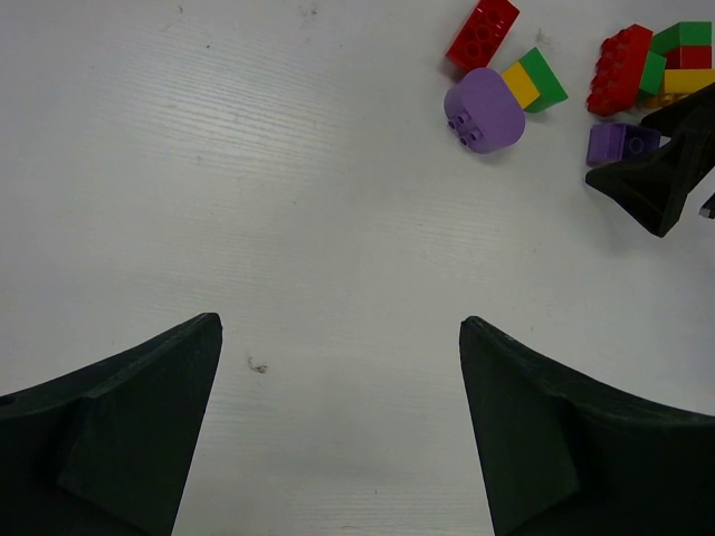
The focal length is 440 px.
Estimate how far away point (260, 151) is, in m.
0.324
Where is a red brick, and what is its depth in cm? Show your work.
Position in the image: (483, 31)
Edges: (465, 23), (499, 44)
Span in pixels = sqrt((499 - 465)^2 + (44 - 23)^2) = 40 px
True span: about 3.1 cm
Depth = focal length * true span / span in pixels = 440 * 3.1 / 40 = 34.1 cm
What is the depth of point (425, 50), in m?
0.343
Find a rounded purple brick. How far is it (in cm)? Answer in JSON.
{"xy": [483, 108], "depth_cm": 32.2}
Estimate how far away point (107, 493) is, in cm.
8.3
